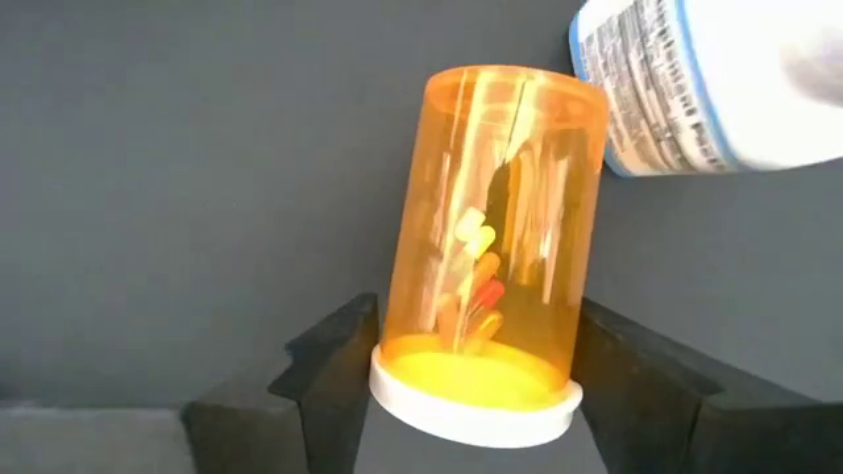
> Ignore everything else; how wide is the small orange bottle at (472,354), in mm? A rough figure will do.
37 millimetres
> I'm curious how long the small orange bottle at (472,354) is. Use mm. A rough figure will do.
67 millimetres
